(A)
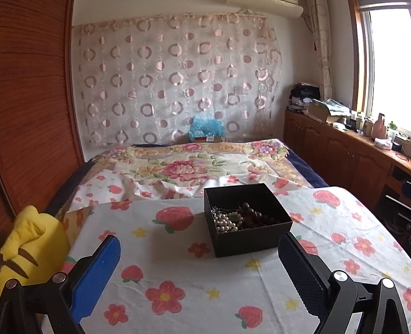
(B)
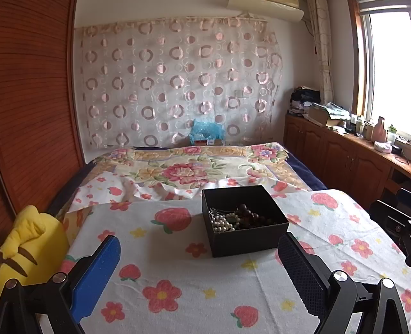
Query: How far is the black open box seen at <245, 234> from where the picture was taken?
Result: About 0.284 m from the camera.
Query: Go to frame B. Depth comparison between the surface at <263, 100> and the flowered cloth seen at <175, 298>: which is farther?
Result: That would be the surface at <263, 100>.
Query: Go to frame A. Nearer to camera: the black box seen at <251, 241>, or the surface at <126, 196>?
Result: Going with the black box seen at <251, 241>.
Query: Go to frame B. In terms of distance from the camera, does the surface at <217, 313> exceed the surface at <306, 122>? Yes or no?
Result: no
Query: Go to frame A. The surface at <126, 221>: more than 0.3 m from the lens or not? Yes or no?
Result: yes
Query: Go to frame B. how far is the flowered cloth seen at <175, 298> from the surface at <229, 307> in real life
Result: 0.077 m or so.
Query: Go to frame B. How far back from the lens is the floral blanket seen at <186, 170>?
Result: It's 1.246 m away.
